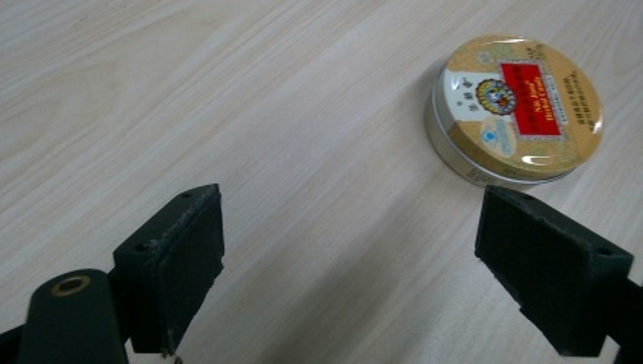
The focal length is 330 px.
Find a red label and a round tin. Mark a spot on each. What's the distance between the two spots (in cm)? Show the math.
Red label: at (534, 114), depth ≈ 13.6 cm
Round tin: at (514, 117), depth ≈ 13.5 cm
Gap in the image plane ≈ 0.9 cm
Depth gap = 13.6 − 13.5 = 0.1 cm
Distance = √(gap in the image plane² + depth gap²) = √(0.9² + 0.1²) = 0.9 cm
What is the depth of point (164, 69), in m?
0.160
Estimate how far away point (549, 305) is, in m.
0.071
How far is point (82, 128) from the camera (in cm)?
14.6
